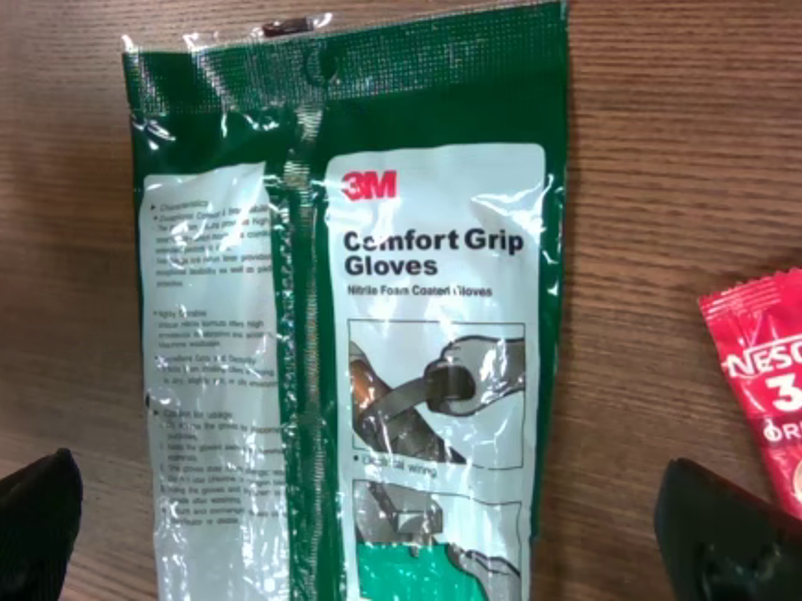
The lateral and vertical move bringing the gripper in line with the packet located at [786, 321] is 10.0 centimetres right and 0.0 centimetres up.
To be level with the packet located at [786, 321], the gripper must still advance 5.3 centimetres.
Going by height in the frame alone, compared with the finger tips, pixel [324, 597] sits lower.
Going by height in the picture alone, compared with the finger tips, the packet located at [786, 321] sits higher.
